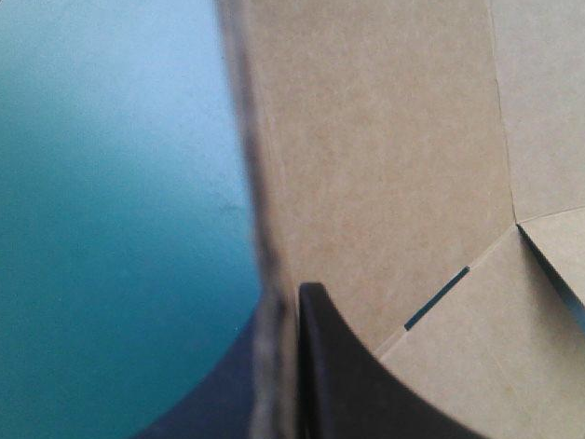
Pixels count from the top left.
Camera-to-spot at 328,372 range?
The camera sees the spot at 328,372 at a depth of 0.078 m.
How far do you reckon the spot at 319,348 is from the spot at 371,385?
The spot at 319,348 and the spot at 371,385 are 0.015 m apart.
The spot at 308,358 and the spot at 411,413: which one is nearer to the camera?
The nearer to the camera, of the spot at 308,358 and the spot at 411,413, is the spot at 411,413.
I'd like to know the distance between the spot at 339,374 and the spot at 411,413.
Taking depth into account, the spot at 339,374 and the spot at 411,413 are 0.015 m apart.
